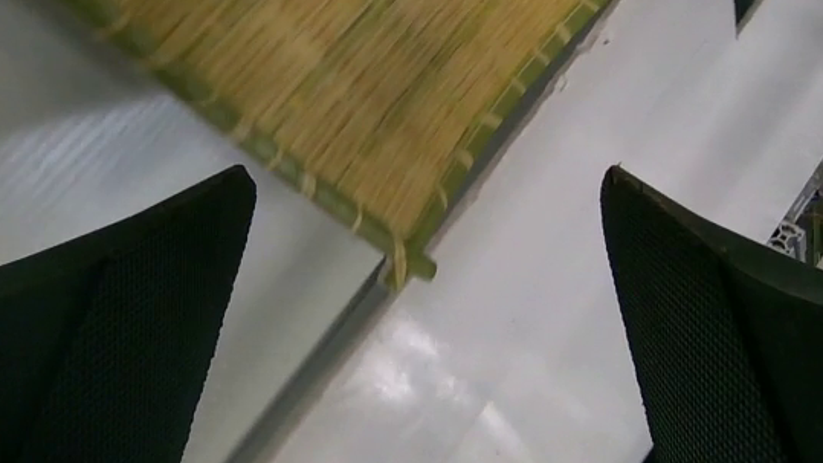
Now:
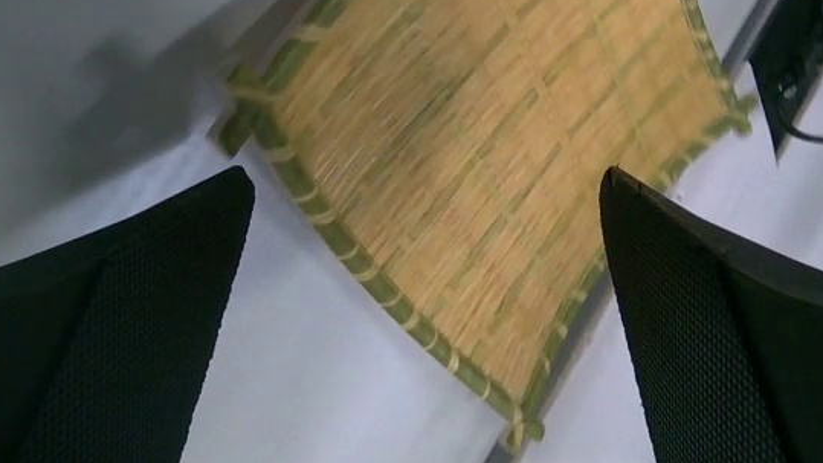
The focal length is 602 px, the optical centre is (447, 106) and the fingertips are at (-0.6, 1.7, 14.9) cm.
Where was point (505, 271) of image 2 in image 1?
[384, 82]
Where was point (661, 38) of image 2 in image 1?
out of view
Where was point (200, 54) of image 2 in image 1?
out of view
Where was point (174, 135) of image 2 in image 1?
out of view
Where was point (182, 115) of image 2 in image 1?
out of view
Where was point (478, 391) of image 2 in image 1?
[346, 222]
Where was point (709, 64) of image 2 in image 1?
out of view
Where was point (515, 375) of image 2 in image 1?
[400, 207]
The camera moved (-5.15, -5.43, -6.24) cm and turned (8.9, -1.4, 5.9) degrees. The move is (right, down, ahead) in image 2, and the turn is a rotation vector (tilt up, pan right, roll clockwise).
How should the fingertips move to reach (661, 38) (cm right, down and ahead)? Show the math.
In image 1: out of view, so can't triangulate
Depth ≈ 29.9 cm
Right of the camera = (x - centre x) · depth / focal length = (661 - 447) · 29.9 / 602 = 10.6 cm
Down from the camera = (y - centre y) · depth / focal length = (38 - 106) · 29.9 / 602 = -3.4 cm
Offset = (right, down, depth) - fingertips = (10.6, -3.4, 29.9) - (-0.6, 1.7, 14.9) = (11.2, -5.1, 15.0) cm
Between the fingers? no
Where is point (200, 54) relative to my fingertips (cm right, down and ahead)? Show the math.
In image 1: out of view, so can't triangulate
Depth ≈ 15.8 cm
Right of the camera = (x - centre x) · depth / focal length = (200 - 447) · 15.8 / 602 = -6.5 cm
Down from the camera = (y - centre y) · depth / focal length = (54 - 106) · 15.8 / 602 = -1.4 cm
Offset = (right, down, depth) - fingertips = (-6.5, -1.4, 15.8) - (-0.6, 1.7, 14.9) = (-5.9, -3.1, 0.9) cm
Between the fingers? no
